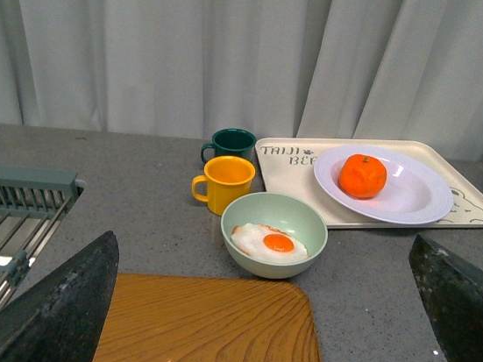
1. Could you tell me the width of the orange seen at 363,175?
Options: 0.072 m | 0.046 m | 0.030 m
0.072 m
